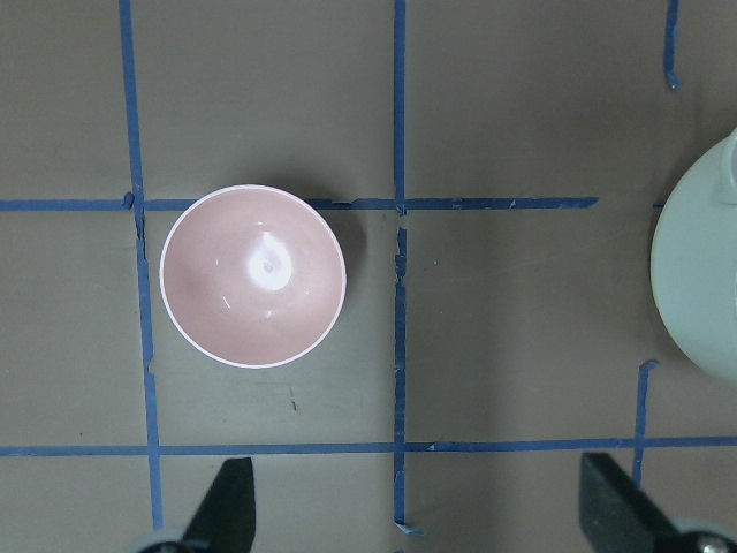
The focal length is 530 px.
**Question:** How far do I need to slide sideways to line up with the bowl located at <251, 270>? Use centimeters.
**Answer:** 12.3 left

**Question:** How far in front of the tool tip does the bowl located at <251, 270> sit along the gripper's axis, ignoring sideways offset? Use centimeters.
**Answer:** 33.6

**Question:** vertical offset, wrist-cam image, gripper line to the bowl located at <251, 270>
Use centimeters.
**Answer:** 3.0 up

